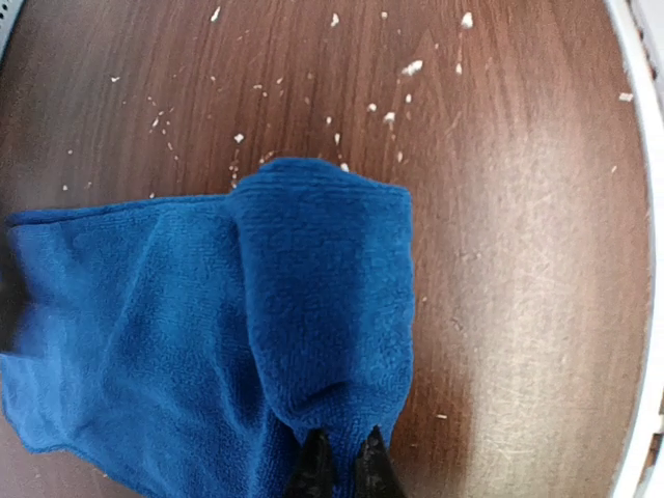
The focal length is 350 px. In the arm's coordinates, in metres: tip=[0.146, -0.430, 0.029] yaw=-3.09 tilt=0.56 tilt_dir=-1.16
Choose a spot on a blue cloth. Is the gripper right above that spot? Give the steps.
Blue cloth: pixel (199, 331)
Going straight down, the gripper lands at: (355, 420)
Offset right in the picture: about -0.057 m
Offset up in the picture: about 0.029 m
Picture right, in the arm's axes = (cos(yaw), sin(yaw)) = (cos(-3.09), sin(-3.09)) = (-0.999, -0.052)
Picture up, in the arm's axes = (-sin(yaw), cos(yaw)) = (0.052, -0.999)
Move = offset right * picture right + offset up * picture up = -0.057 * (-0.999, -0.052) + 0.029 * (0.052, -0.999) = (0.058, -0.026) m
Target = tip + move = (0.146, -0.430) + (0.058, -0.026) = (0.204, -0.456) m
Distance to move = sqrt(0.058^2 + (-0.026)^2) = 0.064 m
Lined up (within 0.02 m)? 0.064 >= 0.02, so no
